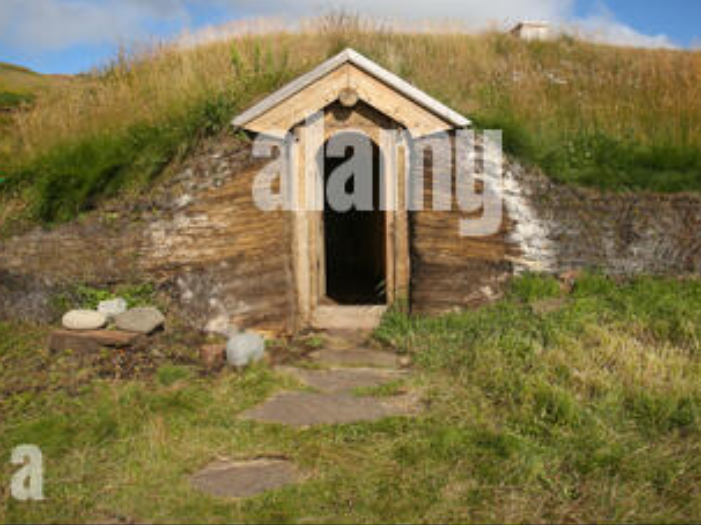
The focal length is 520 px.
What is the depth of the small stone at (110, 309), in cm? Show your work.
Endpoints: (96, 307), (127, 307)
True size ≈ 35.7 cm
Apparent size = 127 − 96 = 31 px
Depth = focal length × true size / apparent size = 520 × 35.7 / 31 = 598.8 cm
